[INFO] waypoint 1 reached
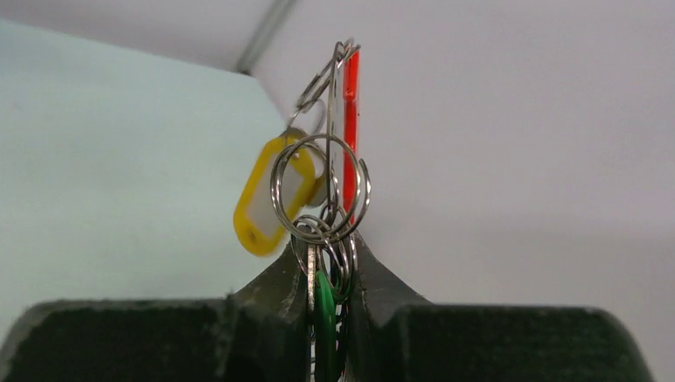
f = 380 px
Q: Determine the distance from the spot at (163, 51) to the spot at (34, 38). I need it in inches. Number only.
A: 9.9
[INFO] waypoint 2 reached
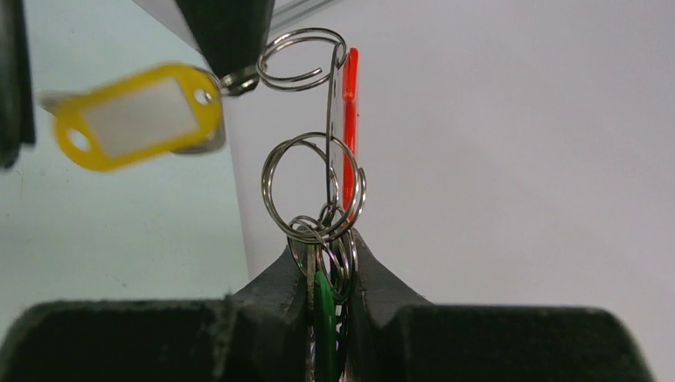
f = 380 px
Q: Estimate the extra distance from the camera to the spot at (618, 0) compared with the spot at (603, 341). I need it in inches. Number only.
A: 22.6
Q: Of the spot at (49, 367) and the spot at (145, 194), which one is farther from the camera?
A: spot at (145, 194)
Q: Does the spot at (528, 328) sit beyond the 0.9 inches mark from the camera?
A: Yes
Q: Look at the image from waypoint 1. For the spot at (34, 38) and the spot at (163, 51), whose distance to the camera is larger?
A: spot at (163, 51)
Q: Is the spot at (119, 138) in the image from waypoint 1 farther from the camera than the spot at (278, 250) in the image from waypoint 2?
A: No
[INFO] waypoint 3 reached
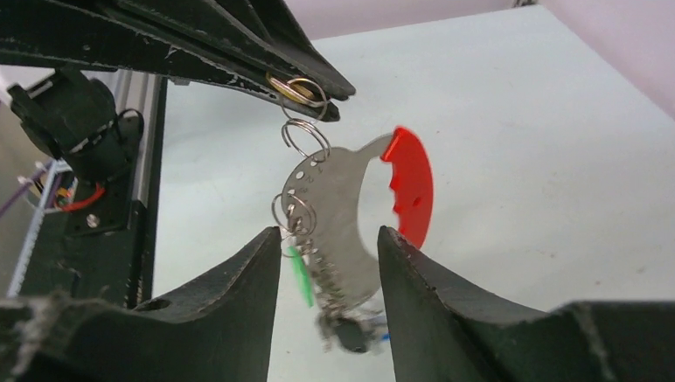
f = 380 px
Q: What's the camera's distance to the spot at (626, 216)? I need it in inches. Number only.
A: 17.0
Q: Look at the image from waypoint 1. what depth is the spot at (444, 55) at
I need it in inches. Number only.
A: 23.8
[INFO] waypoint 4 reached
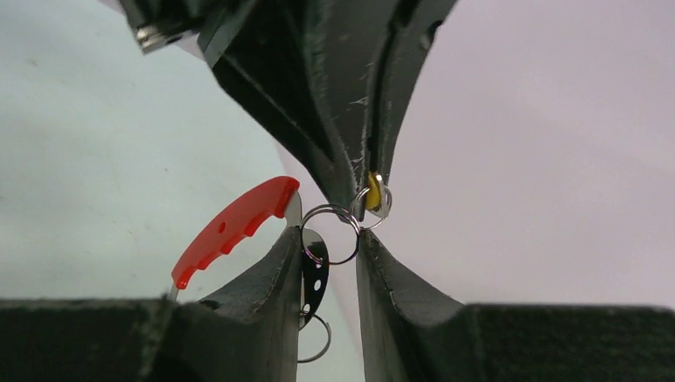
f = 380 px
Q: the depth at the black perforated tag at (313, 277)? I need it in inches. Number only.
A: 5.3
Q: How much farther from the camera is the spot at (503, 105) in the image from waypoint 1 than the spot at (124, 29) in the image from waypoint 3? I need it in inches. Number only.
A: 16.9
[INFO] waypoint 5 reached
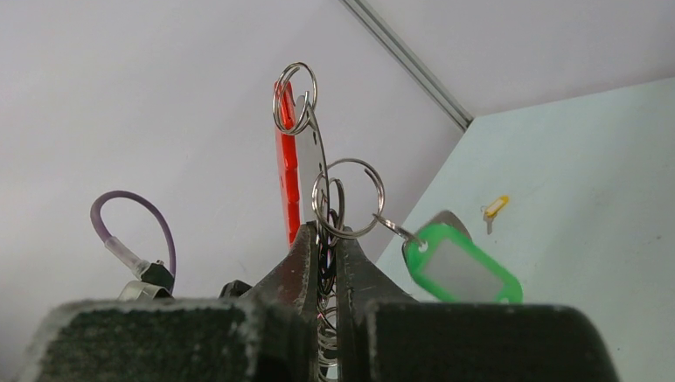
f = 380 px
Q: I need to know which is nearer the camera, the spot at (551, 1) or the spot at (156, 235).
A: spot at (551, 1)
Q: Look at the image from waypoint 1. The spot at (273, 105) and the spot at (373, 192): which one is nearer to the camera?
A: spot at (373, 192)
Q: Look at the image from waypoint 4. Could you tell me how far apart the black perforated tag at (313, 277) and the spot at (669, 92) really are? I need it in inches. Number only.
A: 26.4
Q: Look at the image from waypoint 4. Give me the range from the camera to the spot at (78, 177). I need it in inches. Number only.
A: 14.6
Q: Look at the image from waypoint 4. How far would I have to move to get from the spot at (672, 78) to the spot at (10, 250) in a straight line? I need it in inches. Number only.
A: 32.3
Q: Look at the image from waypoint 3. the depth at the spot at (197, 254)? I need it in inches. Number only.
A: 16.6
